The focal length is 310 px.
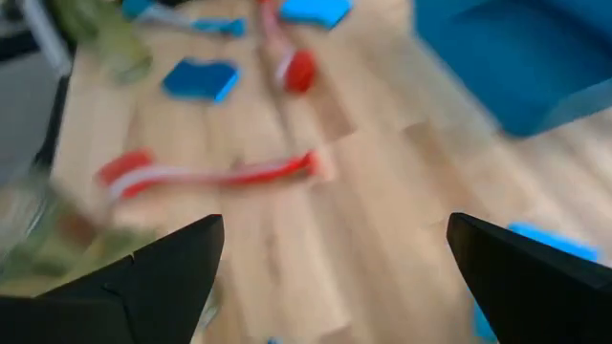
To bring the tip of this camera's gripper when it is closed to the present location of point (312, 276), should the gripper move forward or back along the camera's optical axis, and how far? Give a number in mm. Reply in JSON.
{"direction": "forward", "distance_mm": 185}

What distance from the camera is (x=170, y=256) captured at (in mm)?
73

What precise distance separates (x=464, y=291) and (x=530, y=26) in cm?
39.1

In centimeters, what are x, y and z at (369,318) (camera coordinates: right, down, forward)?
(5.0, 12.8, 26.7)

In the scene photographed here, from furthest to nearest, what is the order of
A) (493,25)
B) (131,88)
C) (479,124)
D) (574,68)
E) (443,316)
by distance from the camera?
1. (131,88)
2. (493,25)
3. (574,68)
4. (479,124)
5. (443,316)

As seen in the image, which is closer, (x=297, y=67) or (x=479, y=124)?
(x=479, y=124)

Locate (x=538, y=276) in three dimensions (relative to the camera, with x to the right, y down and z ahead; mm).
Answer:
(52, 24, 70)

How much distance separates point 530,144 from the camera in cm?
33.2

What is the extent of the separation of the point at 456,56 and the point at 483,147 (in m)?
0.120

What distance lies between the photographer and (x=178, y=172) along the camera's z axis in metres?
0.386

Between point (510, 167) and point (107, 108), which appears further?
point (107, 108)

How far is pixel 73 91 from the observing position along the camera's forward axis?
20.31 inches

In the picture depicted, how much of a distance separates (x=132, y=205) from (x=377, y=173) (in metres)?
0.292

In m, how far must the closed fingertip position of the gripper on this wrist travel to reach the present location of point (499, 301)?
0.051

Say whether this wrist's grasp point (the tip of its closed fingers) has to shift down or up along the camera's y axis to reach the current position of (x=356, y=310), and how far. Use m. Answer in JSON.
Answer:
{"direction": "down", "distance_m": 0.104}

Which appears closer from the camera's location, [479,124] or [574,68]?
[479,124]

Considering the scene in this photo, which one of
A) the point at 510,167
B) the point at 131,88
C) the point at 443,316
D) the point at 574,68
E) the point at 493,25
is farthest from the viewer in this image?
the point at 131,88

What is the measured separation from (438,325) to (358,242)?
97 mm

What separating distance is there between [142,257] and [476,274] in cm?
9.1

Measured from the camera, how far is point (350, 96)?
0.409 m

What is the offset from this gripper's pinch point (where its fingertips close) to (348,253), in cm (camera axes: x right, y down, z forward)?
(2.5, 6.1, 19.1)

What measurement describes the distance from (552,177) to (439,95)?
15.3cm

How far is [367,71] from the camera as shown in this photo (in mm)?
430

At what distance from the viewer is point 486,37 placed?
0.431 m

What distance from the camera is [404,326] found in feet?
0.853

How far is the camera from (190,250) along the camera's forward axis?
0.082 metres

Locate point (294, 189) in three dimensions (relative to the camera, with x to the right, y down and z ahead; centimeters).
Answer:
(-2.0, 2.0, 34.7)
